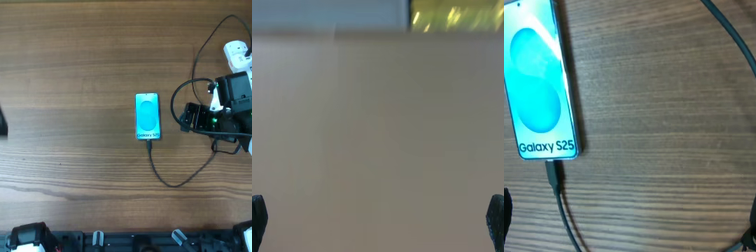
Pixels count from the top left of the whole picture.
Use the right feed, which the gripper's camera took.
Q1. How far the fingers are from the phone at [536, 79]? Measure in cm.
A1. 16.5 centimetres

